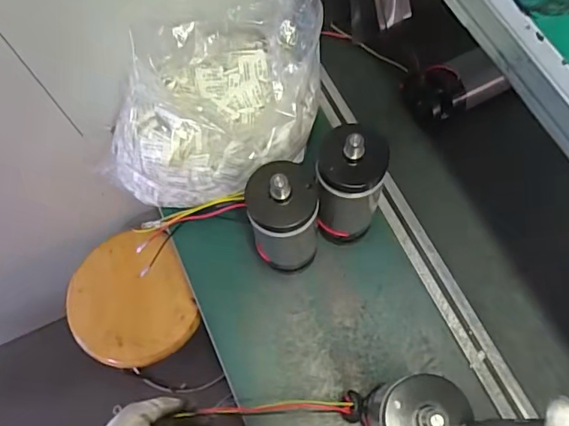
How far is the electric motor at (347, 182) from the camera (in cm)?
63.4
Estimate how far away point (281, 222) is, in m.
0.587
